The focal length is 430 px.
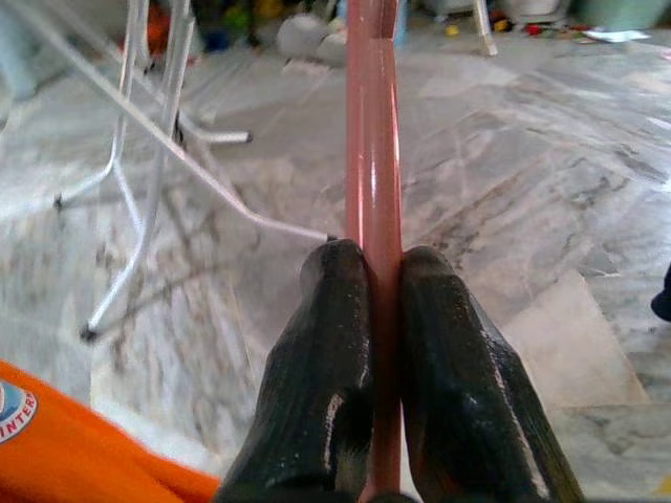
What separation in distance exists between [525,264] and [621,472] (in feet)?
1.477

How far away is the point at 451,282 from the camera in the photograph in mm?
76

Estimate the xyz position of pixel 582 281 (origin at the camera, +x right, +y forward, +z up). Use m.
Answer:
(0.575, 0.991, -0.079)

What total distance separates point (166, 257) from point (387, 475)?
1036 mm

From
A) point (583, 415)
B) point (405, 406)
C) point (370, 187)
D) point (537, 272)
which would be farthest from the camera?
point (537, 272)

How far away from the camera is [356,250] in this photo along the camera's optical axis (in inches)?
3.48

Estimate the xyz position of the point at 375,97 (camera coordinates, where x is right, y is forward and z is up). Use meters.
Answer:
(0.010, 0.104, 0.036)

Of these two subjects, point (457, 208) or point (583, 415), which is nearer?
point (583, 415)

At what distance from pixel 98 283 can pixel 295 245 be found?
459 millimetres

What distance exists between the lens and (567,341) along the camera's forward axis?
0.890 metres

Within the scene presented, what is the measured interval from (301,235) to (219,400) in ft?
1.332

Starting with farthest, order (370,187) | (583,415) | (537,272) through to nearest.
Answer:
(537,272) > (583,415) > (370,187)

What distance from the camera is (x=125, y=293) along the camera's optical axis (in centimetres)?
95.6

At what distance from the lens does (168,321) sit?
91.3 cm

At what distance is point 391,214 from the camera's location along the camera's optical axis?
0.310 ft

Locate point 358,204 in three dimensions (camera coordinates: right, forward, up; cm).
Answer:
(0.5, 9.7, 1.0)

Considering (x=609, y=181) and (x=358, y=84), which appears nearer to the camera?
(x=358, y=84)

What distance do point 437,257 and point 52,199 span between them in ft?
4.424

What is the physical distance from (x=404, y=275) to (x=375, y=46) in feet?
0.199

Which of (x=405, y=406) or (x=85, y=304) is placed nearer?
(x=405, y=406)

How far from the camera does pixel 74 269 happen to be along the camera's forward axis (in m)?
1.004

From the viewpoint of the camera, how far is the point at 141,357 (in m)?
0.860

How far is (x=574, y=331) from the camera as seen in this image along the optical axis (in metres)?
0.905
